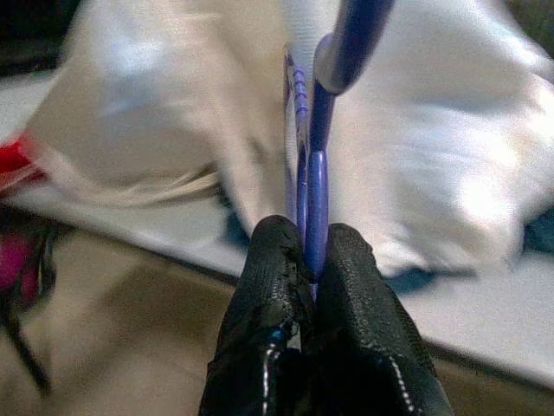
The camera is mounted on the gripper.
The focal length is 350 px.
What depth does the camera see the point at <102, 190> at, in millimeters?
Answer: Roughly 348 mm from the viewpoint.
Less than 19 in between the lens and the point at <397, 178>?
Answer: yes
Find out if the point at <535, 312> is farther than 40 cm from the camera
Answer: no
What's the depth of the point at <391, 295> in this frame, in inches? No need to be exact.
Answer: That's 3 in.
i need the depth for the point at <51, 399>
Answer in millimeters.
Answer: Its depth is about 854 mm.
